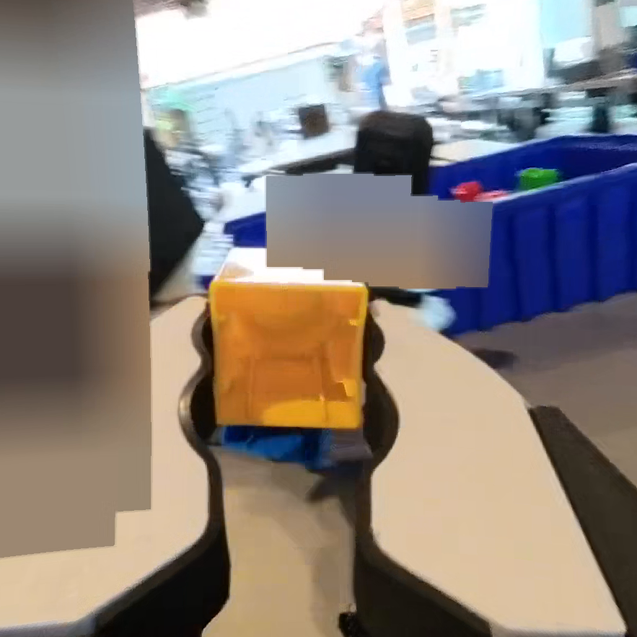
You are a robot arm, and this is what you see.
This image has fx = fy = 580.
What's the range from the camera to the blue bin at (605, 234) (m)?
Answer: 0.462 m
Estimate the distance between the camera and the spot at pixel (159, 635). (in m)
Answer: 0.065 m
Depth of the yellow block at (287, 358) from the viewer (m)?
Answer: 0.121 m
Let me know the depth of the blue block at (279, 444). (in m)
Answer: 0.168 m
